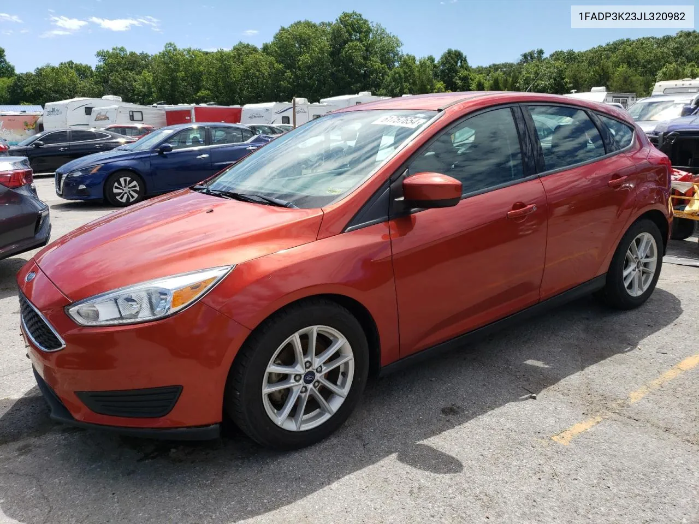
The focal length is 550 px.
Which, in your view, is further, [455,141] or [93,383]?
[455,141]

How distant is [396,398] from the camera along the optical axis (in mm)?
3055

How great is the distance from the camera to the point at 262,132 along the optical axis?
19.8m

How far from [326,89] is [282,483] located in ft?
219

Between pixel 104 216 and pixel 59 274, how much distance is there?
3.15 feet

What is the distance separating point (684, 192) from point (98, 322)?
604cm

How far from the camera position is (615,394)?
3.08 metres

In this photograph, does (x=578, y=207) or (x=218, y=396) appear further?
(x=578, y=207)

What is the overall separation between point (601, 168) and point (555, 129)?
442 millimetres

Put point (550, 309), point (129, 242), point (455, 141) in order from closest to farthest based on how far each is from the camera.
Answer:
point (129, 242) → point (455, 141) → point (550, 309)

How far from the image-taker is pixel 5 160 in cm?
524

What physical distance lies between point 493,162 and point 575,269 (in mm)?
999

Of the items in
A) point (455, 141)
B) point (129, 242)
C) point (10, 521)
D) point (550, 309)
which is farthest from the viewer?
point (550, 309)

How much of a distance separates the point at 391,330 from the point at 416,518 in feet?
2.87

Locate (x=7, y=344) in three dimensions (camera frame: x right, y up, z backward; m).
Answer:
(-2.43, -0.58, -3.92)

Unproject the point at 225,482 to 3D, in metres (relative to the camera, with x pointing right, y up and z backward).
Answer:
(-0.53, -0.95, -2.36)

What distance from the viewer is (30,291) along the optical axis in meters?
2.53

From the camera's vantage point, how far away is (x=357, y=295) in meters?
2.53

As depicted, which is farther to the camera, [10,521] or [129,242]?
[129,242]

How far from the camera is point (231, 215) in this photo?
2721mm

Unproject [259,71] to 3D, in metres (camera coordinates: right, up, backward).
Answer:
(-11.38, 24.04, -69.44)

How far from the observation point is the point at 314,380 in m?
2.54

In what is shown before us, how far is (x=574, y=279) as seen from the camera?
143 inches
